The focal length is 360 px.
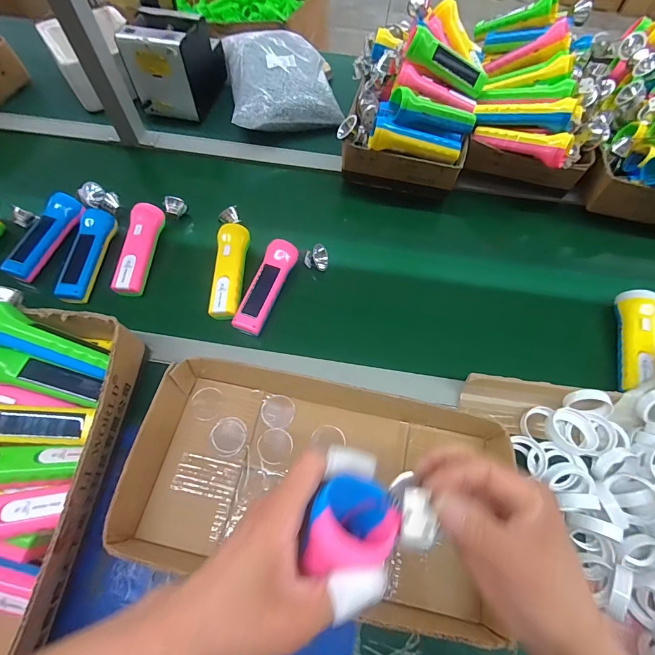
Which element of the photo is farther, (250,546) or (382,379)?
(382,379)

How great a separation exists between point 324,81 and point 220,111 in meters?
0.233

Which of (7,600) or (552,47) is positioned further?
(552,47)

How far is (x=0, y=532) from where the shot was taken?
14.35 inches

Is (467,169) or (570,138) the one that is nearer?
(570,138)

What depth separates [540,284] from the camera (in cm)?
86.9

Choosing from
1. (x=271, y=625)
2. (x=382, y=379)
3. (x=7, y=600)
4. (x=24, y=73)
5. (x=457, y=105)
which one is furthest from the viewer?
(x=24, y=73)

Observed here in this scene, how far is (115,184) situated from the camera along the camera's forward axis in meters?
0.848

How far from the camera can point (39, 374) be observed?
450mm

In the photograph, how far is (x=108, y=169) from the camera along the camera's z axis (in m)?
0.824

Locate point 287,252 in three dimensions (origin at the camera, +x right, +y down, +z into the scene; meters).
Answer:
(-0.064, -0.121, 0.579)

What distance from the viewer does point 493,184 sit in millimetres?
700

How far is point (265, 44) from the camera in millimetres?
763

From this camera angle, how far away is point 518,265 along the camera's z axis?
0.870 meters

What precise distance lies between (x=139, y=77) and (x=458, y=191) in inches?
26.59

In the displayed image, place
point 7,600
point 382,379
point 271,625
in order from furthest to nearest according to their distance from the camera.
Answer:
point 382,379
point 7,600
point 271,625

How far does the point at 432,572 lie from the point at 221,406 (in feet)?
1.052

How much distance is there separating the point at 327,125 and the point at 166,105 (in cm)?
33.4

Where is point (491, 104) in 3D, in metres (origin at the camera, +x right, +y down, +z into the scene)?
(0.285, -0.389, 0.629)

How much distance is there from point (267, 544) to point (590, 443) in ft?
1.380

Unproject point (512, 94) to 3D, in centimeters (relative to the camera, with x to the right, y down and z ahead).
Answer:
(32.8, -41.2, 63.9)

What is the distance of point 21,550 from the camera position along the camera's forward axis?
37.9 cm

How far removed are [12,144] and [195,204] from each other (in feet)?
1.257
